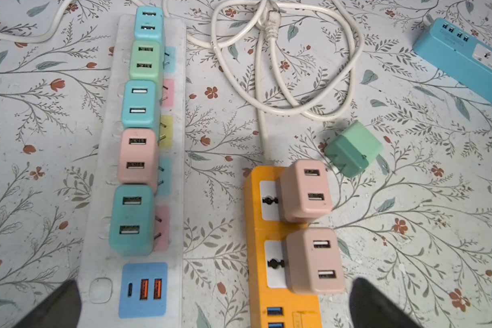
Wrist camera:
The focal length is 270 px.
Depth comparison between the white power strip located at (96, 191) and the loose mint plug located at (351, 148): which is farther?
the loose mint plug

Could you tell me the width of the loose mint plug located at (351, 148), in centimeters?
5.0 cm

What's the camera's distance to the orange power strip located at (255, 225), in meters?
0.235 m

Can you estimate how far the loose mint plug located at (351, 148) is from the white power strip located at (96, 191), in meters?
0.252 m

